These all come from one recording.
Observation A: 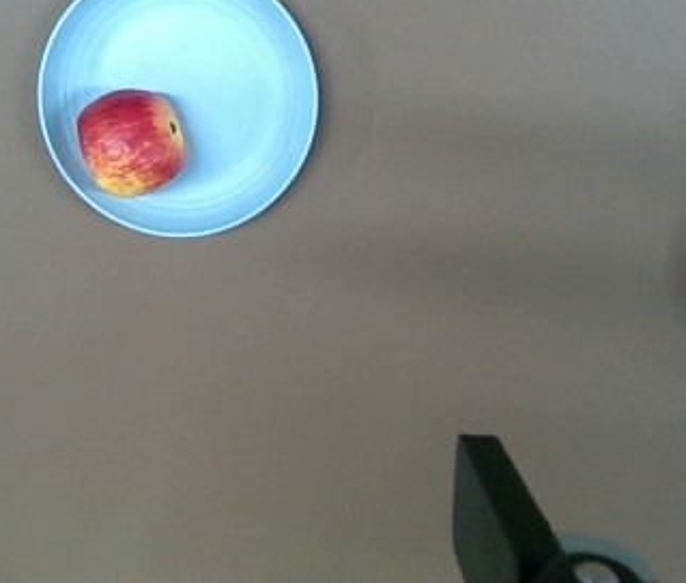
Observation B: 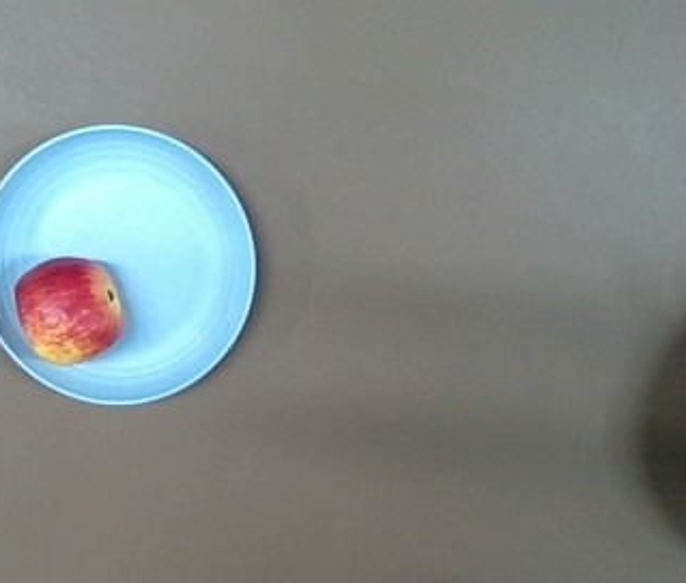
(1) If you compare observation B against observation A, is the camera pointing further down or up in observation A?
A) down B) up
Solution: A) down
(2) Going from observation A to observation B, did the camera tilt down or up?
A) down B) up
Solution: B) up
